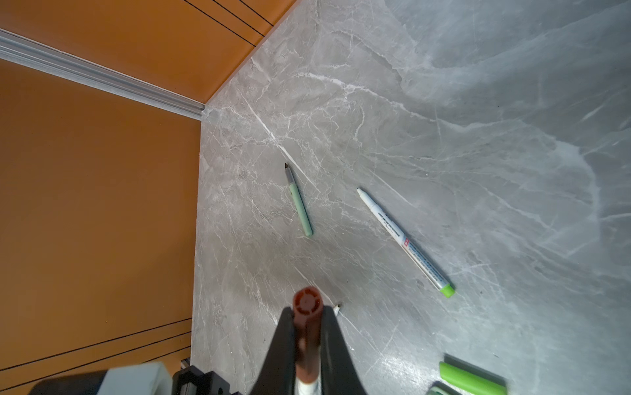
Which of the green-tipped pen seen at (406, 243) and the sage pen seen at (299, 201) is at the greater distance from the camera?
The sage pen.
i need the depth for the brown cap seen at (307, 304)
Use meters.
Estimated at 0.085 m.
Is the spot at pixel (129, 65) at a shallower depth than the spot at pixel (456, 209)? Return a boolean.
False
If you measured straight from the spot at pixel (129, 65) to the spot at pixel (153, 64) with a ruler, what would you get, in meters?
Looks like 0.062 m.
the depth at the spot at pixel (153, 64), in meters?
Estimated at 0.571 m.
